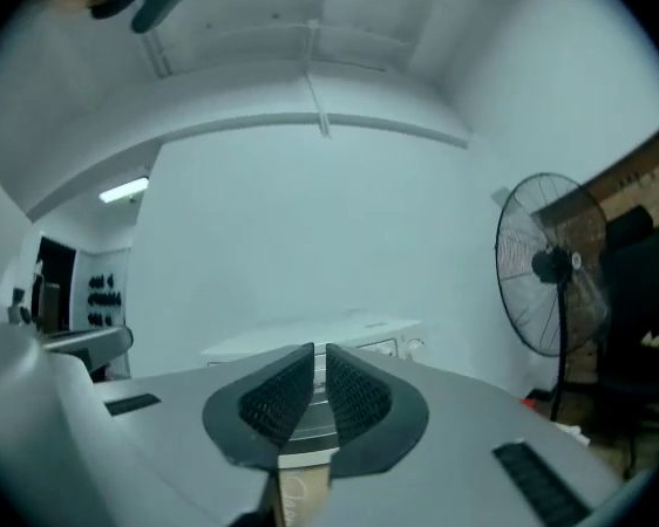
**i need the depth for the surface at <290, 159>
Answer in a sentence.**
Looking through the camera, the surface at <290, 159> is about 81cm away.

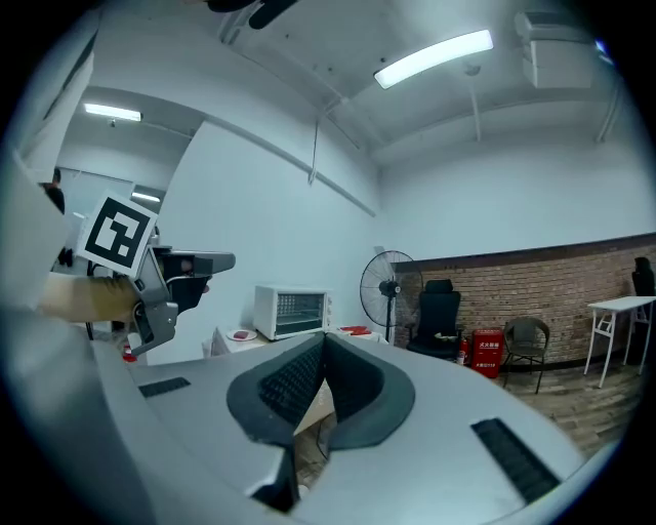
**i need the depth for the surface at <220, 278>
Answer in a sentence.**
Looking through the camera, the surface at <220, 278> is about 83cm away.

